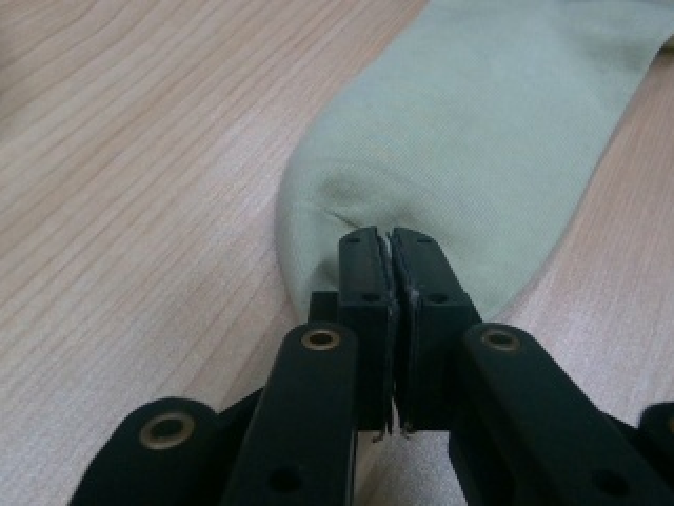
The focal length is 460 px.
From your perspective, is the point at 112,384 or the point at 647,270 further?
the point at 647,270

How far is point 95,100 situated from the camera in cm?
13.9

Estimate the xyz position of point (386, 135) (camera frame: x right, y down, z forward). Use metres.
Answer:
(0.013, -0.030, 0.117)

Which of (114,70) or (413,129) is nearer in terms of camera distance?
(413,129)

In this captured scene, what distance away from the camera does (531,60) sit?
149mm

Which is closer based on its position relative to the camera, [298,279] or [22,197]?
[298,279]

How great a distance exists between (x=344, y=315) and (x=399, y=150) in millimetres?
56

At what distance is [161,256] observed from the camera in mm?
115

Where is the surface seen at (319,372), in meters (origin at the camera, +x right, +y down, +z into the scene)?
(-0.002, 0.016, 0.063)

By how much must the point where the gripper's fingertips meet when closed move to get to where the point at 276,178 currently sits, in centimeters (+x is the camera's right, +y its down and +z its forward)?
(-2.8, -2.8, 1.6)

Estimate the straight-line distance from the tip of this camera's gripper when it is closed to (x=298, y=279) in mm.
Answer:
23

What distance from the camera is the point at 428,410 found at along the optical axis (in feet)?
0.25

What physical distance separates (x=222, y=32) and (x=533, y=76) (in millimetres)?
105

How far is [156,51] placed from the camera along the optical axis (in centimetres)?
15.1

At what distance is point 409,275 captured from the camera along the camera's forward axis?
80 millimetres

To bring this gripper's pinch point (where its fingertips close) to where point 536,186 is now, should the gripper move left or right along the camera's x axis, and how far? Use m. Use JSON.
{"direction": "right", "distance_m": 0.040}

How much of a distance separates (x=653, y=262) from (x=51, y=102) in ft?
0.59

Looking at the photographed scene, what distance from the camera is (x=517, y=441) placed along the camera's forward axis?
0.05 meters

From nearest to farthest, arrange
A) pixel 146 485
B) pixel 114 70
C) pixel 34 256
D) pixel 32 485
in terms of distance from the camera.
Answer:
pixel 146 485
pixel 32 485
pixel 34 256
pixel 114 70

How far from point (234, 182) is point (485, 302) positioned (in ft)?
0.24

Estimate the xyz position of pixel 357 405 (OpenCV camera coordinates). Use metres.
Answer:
(0.003, 0.022, 0.065)

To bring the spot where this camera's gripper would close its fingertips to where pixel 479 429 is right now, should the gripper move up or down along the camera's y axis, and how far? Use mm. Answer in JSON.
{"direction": "down", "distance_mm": 19}

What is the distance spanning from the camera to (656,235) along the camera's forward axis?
12.6 cm

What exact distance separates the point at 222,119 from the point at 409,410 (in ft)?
0.34

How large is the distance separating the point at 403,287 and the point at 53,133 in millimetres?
115

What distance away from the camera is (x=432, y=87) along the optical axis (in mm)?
134

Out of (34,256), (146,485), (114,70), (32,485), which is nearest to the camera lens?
(146,485)
